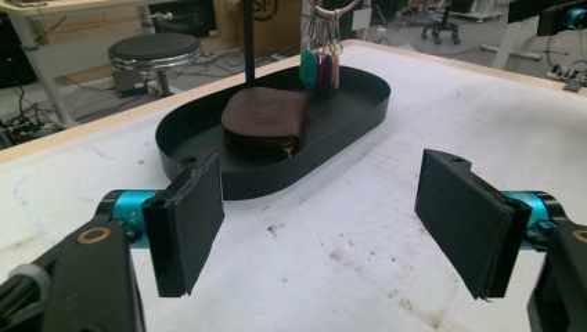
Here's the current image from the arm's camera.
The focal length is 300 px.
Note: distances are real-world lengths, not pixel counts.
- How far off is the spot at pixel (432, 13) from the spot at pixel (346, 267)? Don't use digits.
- four hundred twenty-four centimetres
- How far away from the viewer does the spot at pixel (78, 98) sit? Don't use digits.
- one hundred eighty-eight centimetres
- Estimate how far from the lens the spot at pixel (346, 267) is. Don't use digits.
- twenty centimetres
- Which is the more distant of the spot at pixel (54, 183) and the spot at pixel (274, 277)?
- the spot at pixel (54, 183)
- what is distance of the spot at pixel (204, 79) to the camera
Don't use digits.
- two hundred sixteen centimetres
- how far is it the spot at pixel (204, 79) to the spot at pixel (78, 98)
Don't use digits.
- seventy-nine centimetres
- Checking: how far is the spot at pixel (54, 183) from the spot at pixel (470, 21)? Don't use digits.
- four hundred seventy-seven centimetres
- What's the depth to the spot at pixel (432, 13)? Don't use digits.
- three hundred sixty-one centimetres
